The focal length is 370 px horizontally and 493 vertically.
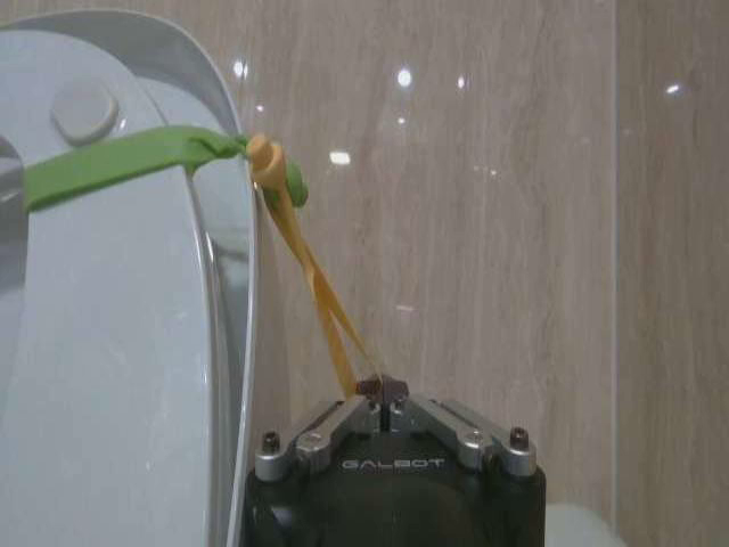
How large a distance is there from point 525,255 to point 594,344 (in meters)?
0.138

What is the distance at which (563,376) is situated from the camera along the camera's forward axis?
1.734ft

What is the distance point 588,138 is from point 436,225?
0.257m

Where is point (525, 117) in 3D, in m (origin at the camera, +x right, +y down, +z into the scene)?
(0.244, -0.186, 0.565)

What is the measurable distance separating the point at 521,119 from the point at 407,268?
0.249 meters

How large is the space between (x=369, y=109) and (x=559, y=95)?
29.6cm

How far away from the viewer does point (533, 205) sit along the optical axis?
55.2 centimetres

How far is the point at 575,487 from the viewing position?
515 millimetres

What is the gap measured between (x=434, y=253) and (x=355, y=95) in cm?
21.9

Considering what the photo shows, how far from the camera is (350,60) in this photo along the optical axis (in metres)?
0.571

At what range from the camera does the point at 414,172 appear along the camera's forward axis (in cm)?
55.5

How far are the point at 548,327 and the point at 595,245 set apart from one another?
118mm

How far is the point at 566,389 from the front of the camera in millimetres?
527

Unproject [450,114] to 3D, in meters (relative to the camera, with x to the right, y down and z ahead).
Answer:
(0.128, -0.189, 0.566)

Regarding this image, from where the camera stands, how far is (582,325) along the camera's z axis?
1.758 ft

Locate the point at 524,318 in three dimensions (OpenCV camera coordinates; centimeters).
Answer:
(23.0, 4.4, 53.7)

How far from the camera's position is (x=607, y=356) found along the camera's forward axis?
531mm

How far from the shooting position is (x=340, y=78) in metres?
0.566
